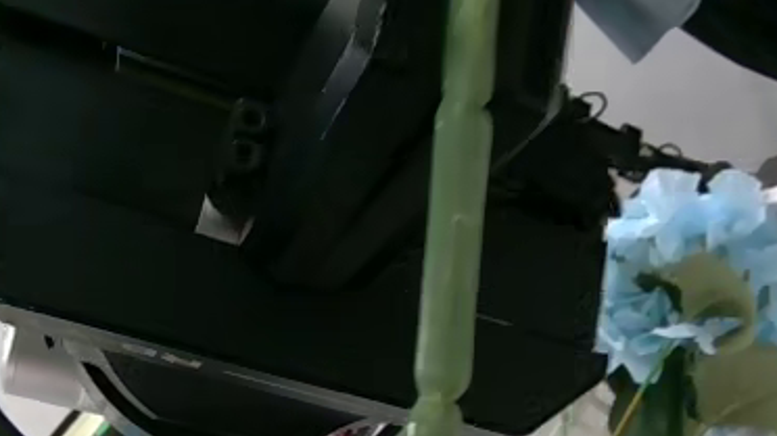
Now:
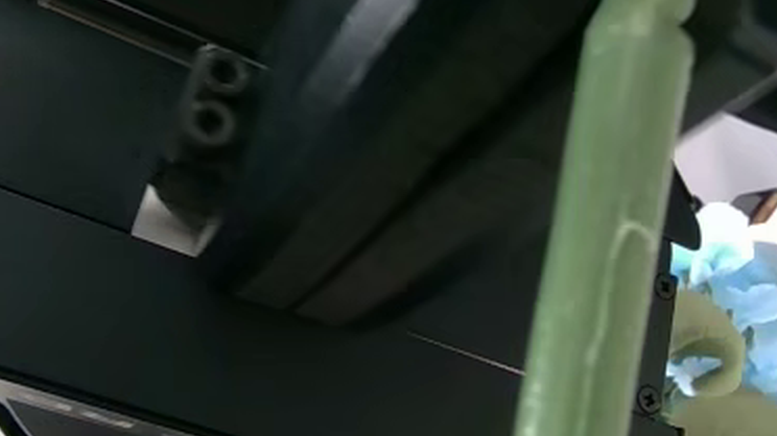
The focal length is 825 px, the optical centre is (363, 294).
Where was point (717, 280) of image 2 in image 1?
[733, 243]
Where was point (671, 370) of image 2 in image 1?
[693, 331]
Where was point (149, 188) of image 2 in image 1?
[205, 198]
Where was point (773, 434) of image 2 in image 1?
out of view
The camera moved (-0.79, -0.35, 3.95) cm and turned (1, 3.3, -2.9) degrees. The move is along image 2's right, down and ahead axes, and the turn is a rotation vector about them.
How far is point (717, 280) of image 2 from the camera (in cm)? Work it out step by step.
Same point in image 1: (733, 243)
Lens distortion: small
Without the rotation = (733, 243) rotated by (-1, -3.3, 2.9) degrees = (679, 276)
Disparity in x = 679 - 717 = -38 px
Pixels from centre = 679 - 363 = 316 px
Depth = (focal length * move right - pixels from centre * move ahead) / disparity = (825 * (-0.79) - 316 * 3.95) / (-38) = (-651.75 - 1248.2) / (-38) = -1899.95 / (-38) = 50.0 cm
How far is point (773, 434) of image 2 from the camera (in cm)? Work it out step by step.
Same point in image 1: out of view, so can't triangulate
Estimated depth ≈ 47.9 cm
